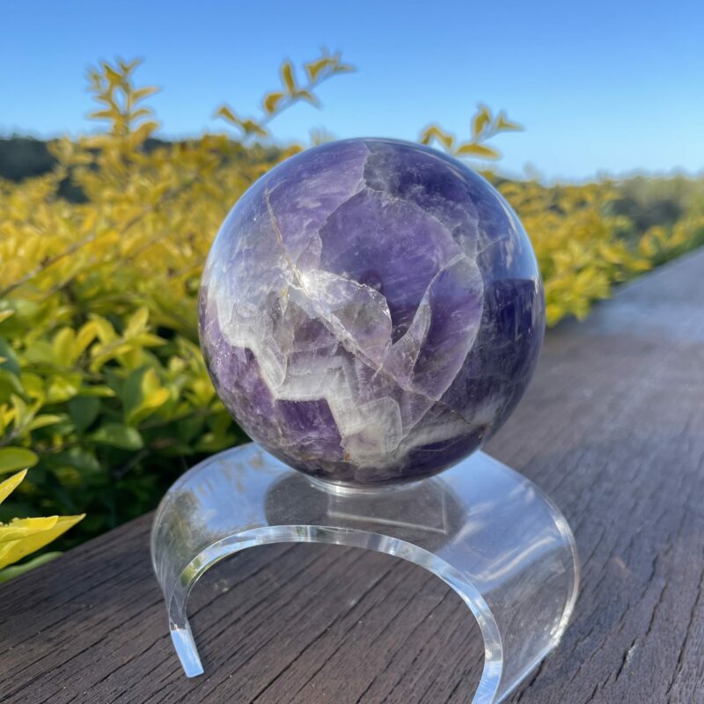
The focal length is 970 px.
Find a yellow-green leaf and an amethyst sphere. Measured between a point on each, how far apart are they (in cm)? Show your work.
Yellow-green leaf: pixel (118, 436), depth ≈ 36.4 cm
Amethyst sphere: pixel (370, 311), depth ≈ 27.1 cm
Gap across the image ≈ 10.2 cm
Depth gap = 36.4 - 27.1 = 9.3 cm
Distance = √(gap across the image² + depth gap²) = √(10.2² + 9.3²) = 13.8 cm
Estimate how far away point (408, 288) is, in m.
0.27
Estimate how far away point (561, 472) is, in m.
0.41
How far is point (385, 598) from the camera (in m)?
0.33
